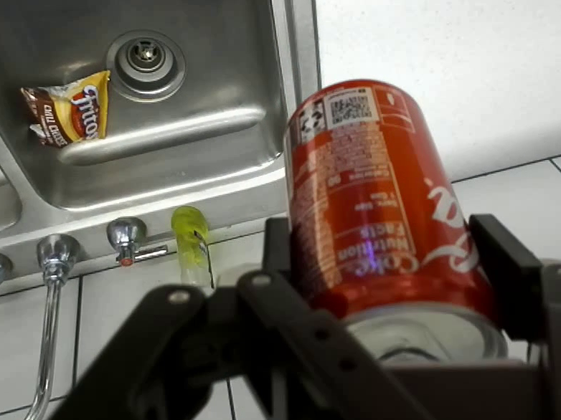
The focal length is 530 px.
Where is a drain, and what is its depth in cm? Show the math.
Pixel: (144, 53)
Edge pixels: (107, 66), (185, 66)
Size in pixels = 185 - 107 = 78 px
True size ≈ 10.7 cm
Depth = focal length · true size / size in pixels = 530 · 10.7 / 78 = 72.7 cm
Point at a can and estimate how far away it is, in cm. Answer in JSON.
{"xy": [386, 268], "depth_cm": 13.1}
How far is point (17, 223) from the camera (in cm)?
73.2
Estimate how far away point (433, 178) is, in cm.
15.9
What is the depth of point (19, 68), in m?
0.703
